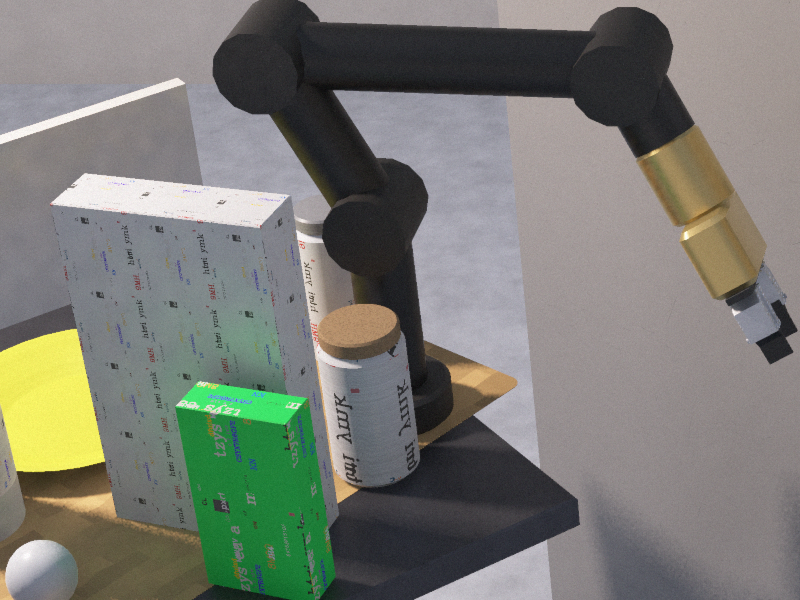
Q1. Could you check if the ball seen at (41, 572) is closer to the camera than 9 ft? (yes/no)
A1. Yes.

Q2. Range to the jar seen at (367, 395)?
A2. 5.8 ft.

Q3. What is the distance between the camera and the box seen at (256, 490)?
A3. 5.4 ft.

